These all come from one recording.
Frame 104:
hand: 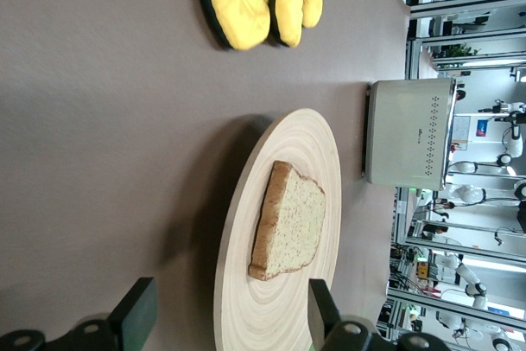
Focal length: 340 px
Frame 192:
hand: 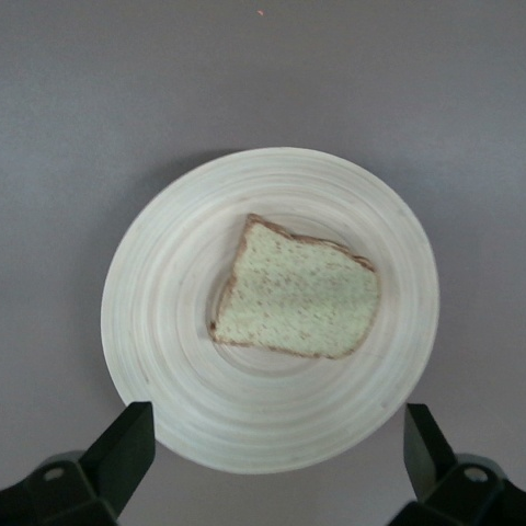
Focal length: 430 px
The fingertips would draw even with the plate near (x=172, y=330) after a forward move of 206 mm.
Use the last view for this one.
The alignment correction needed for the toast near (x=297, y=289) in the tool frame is 2 mm right and 24 mm up.
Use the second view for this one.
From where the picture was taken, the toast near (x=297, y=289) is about 380 mm away.
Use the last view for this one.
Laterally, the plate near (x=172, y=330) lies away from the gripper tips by 106 mm left.
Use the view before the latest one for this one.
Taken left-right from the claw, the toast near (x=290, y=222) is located 50 mm right.
